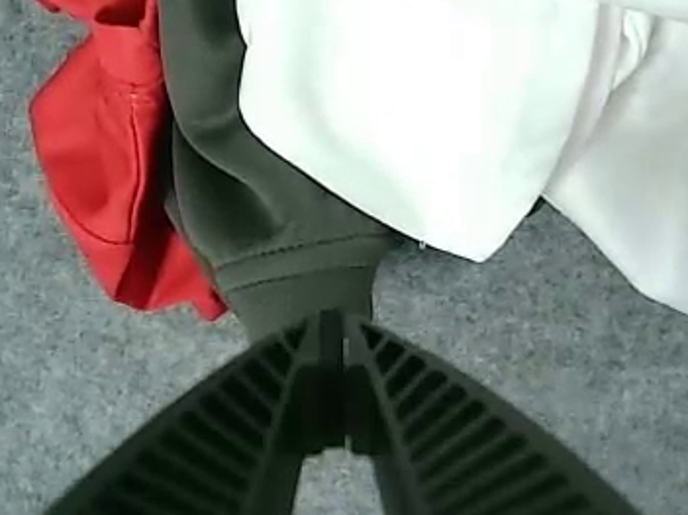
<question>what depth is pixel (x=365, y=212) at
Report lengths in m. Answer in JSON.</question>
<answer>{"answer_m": 0.227}</answer>
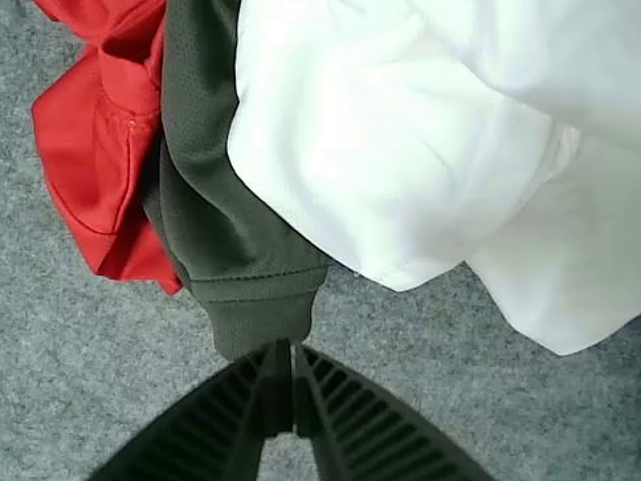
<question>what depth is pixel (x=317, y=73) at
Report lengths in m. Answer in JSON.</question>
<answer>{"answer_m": 0.163}</answer>
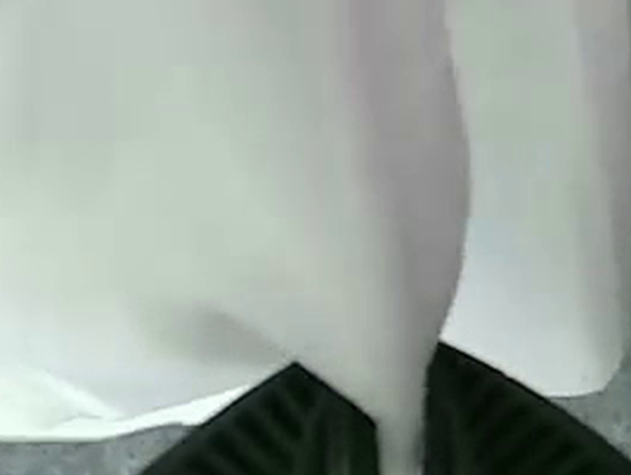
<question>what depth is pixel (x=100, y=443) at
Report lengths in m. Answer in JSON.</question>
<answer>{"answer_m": 0.225}</answer>
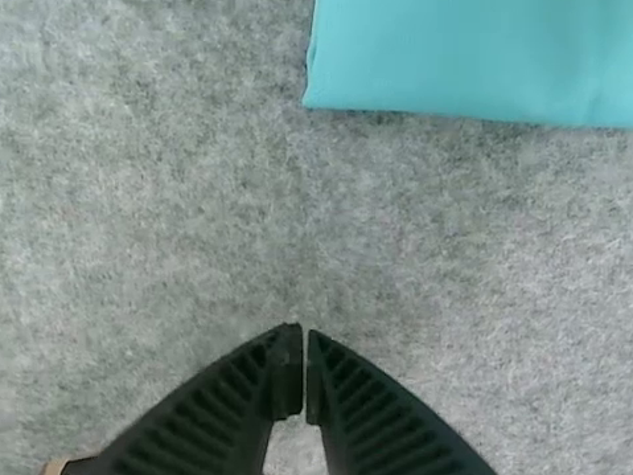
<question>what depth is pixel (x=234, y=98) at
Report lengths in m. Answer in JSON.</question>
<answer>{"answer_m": 0.224}</answer>
